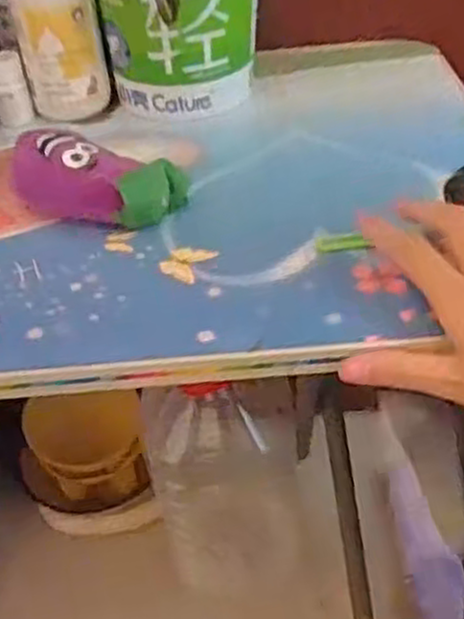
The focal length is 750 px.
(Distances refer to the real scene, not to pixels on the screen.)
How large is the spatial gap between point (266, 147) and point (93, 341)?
22.9 cm

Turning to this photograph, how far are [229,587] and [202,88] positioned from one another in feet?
1.876

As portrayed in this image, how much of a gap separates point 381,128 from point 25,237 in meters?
0.269

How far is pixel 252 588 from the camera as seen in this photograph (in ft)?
2.850

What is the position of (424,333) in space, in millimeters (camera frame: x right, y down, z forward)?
(100, 13, 393)

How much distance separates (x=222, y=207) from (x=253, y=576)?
1.713 ft

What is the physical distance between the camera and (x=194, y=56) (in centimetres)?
57.5

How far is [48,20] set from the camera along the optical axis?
56.5 cm

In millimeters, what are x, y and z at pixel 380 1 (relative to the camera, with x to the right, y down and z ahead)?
(132, -273, 710)

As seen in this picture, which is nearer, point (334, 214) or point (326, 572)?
point (334, 214)

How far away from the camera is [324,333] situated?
1.316 feet

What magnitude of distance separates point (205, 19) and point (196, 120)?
0.074m

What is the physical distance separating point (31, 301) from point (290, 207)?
0.191m

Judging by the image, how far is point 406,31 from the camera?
28.34 inches

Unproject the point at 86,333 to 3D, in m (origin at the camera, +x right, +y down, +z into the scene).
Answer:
(-0.079, 0.013, 0.408)

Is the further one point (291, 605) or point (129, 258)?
point (291, 605)

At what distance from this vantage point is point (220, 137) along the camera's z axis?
1.904 feet

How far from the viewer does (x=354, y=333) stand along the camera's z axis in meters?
0.398

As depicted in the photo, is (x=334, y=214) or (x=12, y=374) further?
(x=334, y=214)

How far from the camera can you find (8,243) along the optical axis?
1.596 feet

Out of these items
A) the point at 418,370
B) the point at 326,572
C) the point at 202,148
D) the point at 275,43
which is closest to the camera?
the point at 418,370

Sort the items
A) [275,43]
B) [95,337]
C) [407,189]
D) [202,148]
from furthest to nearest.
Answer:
1. [275,43]
2. [202,148]
3. [407,189]
4. [95,337]

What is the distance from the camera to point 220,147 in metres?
0.568
